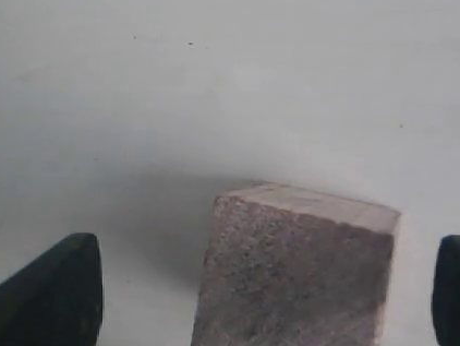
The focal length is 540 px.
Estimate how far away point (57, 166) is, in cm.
21.7
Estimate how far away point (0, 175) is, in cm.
22.4
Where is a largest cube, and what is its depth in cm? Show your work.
Location: (288, 325)
Endpoints: (203, 279), (383, 313)
Size in the image = √((383 - 203)² + (313 - 279)²) = 183 px
True size ≈ 4.8 cm
Distance = focal length × true size / size in the image = 540 × 4.8 / 183 = 14.2 cm
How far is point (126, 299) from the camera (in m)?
0.207
